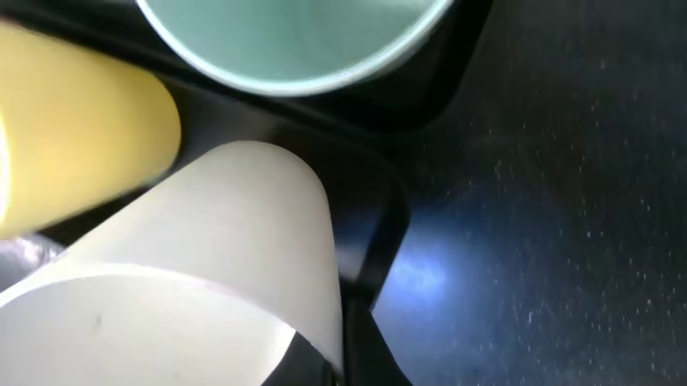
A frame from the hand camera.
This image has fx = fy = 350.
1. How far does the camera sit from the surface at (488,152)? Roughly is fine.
The distance from the camera to the surface at (488,152) is 0.13 m.
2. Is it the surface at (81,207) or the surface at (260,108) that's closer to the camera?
Of the two, the surface at (81,207) and the surface at (260,108), the one nearest the camera is the surface at (81,207).
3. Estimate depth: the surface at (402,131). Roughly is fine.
The photo places the surface at (402,131) at a depth of 0.14 m.
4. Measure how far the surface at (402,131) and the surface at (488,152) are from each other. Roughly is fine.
The direct distance between the surface at (402,131) and the surface at (488,152) works out to 0.03 m.
